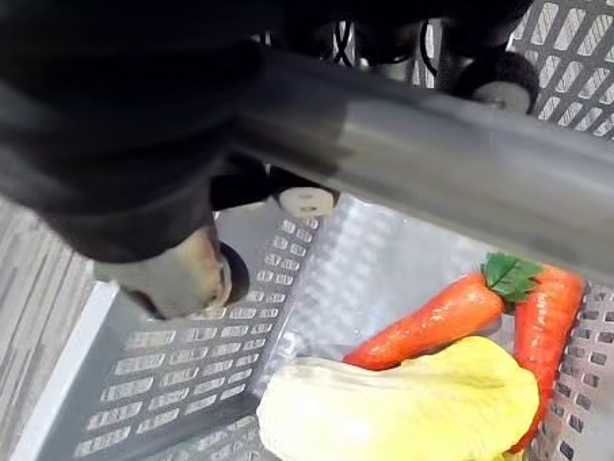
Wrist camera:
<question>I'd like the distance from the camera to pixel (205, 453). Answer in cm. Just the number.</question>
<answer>25.6</answer>
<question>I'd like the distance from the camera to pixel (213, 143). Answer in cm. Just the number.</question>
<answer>6.4</answer>
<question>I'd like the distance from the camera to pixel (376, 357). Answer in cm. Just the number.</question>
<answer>30.3</answer>
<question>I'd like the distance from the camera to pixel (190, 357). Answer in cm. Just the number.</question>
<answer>25.6</answer>
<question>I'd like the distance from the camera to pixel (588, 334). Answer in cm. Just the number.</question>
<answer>26.3</answer>
